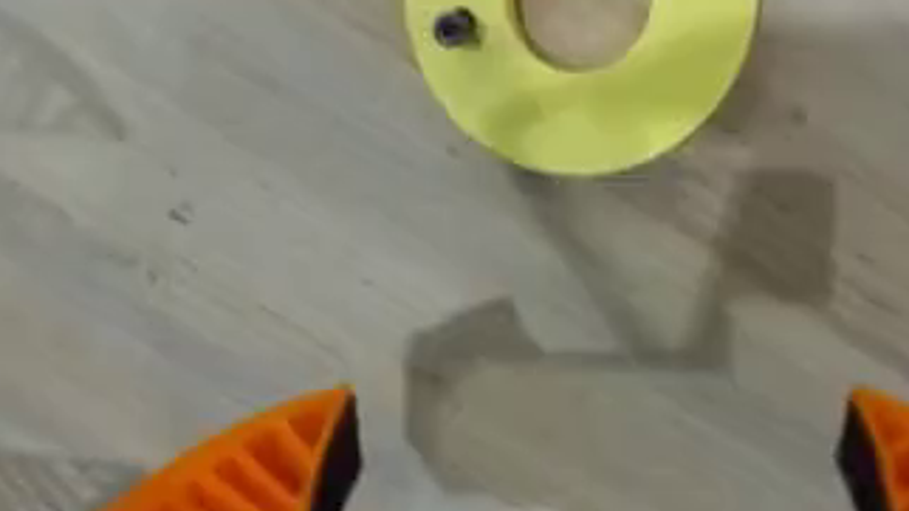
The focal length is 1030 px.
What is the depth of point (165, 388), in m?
0.31
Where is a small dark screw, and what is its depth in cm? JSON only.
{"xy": [455, 26], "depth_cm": 25.6}
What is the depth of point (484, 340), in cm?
29.9
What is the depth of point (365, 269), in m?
0.30
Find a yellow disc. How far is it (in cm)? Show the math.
Pixel: (568, 122)
Edges: (407, 22), (752, 22)
Apparent size = 752 - 407 = 345 px
True size ≈ 8.7 cm
Depth = focal length × true size / apparent size = 1030 × 8.7 / 345 = 26.0 cm
